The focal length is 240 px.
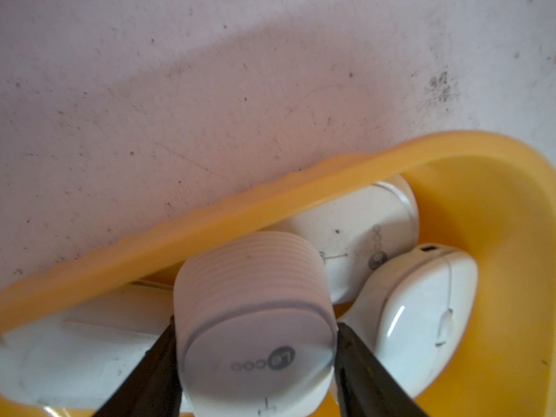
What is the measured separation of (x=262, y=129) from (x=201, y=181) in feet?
0.123

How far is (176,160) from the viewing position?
0.107 meters

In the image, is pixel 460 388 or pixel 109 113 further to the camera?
pixel 460 388

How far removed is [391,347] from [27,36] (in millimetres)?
179

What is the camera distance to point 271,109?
110mm

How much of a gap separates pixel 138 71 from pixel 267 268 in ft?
0.303

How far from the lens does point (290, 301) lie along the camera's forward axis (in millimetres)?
71

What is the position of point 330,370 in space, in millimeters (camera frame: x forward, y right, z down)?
(84, 18, 52)

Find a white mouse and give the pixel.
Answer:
(243, 268)

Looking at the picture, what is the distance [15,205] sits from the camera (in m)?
0.097

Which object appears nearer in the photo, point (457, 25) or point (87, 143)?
point (87, 143)

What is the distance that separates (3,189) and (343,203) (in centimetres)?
14.6

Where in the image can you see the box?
(250, 201)

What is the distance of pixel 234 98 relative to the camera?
0.345 ft

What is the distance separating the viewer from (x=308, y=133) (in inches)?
4.61

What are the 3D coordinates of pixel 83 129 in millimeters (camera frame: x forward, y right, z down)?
(95, -84, -32)

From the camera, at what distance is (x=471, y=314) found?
0.382ft

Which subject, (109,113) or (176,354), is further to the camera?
(109,113)

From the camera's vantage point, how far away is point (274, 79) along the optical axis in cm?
10.7
